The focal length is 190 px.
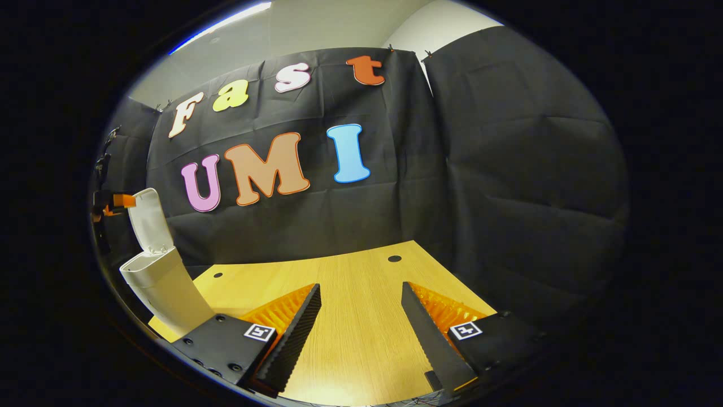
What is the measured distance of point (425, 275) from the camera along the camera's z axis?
0.617 meters

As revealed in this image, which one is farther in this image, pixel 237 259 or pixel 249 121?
pixel 237 259

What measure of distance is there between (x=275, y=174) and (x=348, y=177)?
1.132 feet

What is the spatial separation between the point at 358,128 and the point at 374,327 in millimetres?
889

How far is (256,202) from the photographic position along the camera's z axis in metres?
0.799

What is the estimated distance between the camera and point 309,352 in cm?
31.3

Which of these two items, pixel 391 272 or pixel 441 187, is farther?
pixel 441 187

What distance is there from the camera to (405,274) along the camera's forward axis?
0.646m

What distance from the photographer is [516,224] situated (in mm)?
524

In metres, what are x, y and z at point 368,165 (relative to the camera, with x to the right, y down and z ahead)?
(0.059, -0.294, 0.832)

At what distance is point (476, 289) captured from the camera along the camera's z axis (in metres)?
0.774

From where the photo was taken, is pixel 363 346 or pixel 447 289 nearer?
pixel 363 346

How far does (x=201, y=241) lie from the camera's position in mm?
756

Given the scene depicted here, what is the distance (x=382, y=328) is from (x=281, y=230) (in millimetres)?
679

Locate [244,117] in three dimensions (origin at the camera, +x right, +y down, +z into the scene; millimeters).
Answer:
(-550, -579, 659)

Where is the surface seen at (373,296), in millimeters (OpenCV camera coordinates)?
(55, 265, 536)

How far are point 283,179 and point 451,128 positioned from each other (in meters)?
0.864

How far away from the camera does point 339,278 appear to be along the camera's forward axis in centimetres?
66.9

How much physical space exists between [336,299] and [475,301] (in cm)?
42.5

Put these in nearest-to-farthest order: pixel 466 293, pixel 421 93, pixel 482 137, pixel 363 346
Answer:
pixel 363 346 → pixel 466 293 → pixel 482 137 → pixel 421 93

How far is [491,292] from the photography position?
2.207 ft

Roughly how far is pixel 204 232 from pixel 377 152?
3.326 ft

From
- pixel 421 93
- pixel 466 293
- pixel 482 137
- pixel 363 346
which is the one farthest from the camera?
pixel 421 93
